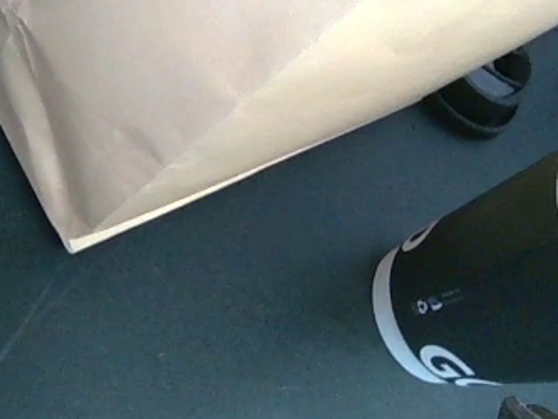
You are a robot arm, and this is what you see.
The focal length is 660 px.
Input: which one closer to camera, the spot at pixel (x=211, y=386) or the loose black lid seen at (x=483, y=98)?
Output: Closer: the spot at pixel (x=211, y=386)
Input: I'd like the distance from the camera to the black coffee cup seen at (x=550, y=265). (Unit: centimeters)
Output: About 21 cm from the camera.
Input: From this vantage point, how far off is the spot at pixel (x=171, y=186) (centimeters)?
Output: Looks like 18 cm.
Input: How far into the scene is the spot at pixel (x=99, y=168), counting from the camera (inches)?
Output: Roughly 7 in from the viewpoint.
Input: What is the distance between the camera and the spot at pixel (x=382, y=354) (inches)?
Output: The camera is 11 in from the spot at pixel (x=382, y=354).
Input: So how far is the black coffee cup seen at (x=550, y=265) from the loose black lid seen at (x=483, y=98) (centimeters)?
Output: approx 16 cm
